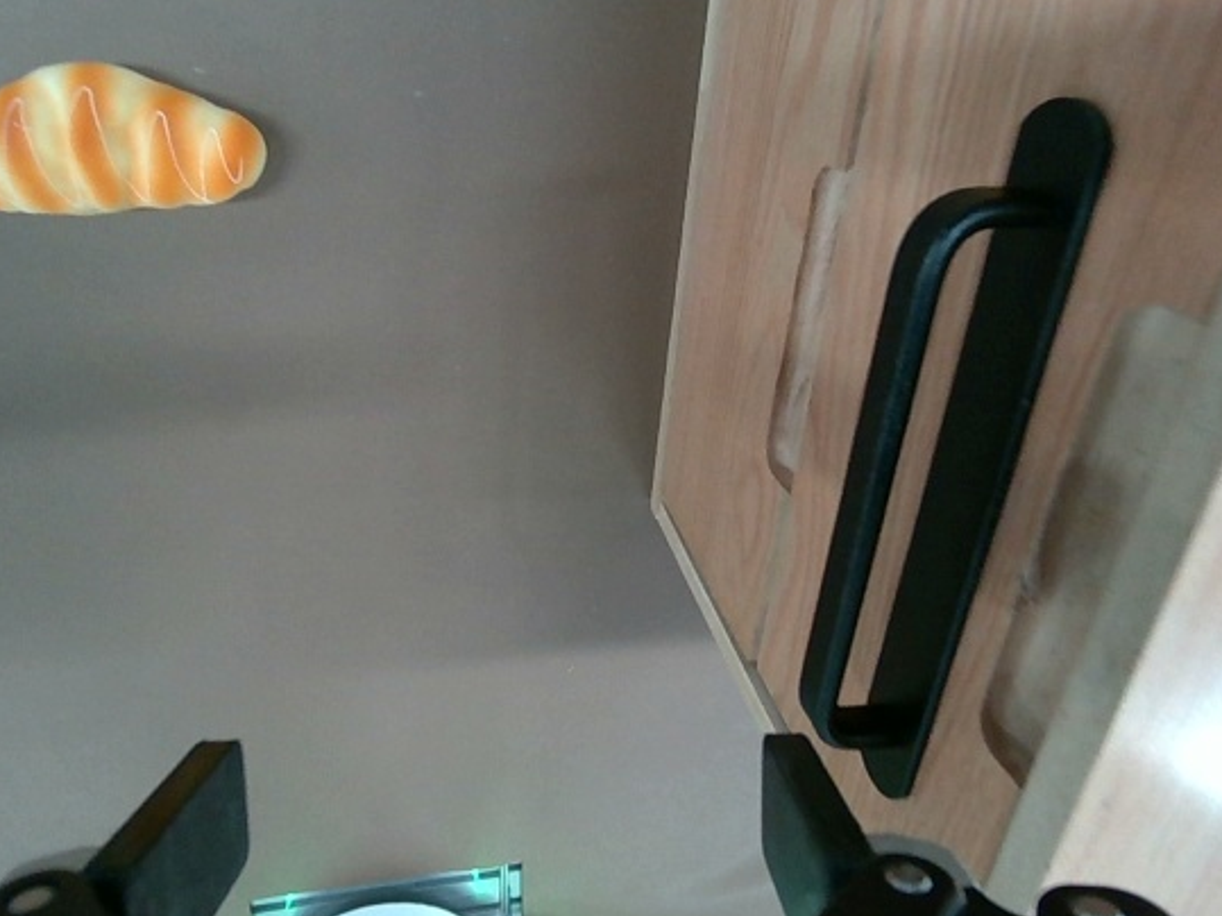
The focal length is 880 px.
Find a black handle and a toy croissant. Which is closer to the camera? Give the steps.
Black handle: at (1039, 216), depth ≈ 19.7 cm
Toy croissant: at (75, 137), depth ≈ 36.3 cm
Comparison: 19.7 < 36.3
Closer to the camera: black handle
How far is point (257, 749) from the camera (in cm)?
56.5
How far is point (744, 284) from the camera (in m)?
0.384
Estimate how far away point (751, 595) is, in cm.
37.8
